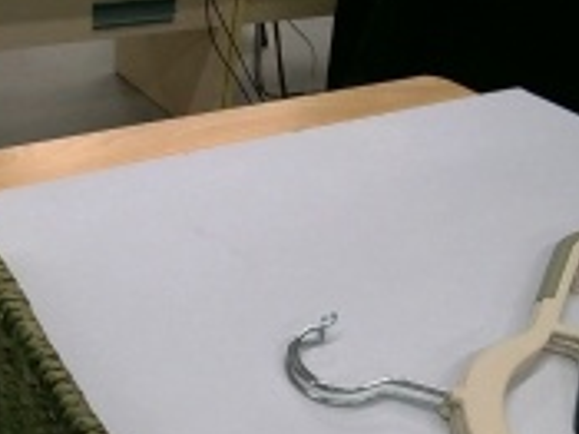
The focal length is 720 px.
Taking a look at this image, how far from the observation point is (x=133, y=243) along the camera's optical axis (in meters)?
0.43

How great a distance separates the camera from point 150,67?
2121 millimetres

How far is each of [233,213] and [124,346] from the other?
0.495 ft

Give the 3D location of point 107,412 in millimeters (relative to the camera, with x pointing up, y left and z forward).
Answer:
(-88, 82, 311)

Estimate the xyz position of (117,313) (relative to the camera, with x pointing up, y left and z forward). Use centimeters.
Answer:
(-5.1, 9.2, 37.2)

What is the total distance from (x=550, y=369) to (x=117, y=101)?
6.146 ft

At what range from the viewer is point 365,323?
15.87 inches

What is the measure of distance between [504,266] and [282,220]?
0.14m

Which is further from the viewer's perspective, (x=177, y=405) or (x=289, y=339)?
(x=289, y=339)

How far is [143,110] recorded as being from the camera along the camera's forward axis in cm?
206.8

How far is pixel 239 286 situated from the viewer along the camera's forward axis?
0.41 meters

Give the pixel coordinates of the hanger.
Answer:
(484,405)

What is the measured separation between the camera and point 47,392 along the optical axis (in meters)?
0.17

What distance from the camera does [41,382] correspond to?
0.559ft

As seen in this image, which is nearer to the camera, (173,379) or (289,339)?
(173,379)

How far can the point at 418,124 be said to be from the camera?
661 mm

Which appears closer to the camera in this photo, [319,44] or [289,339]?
[289,339]

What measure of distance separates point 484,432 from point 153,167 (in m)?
0.29
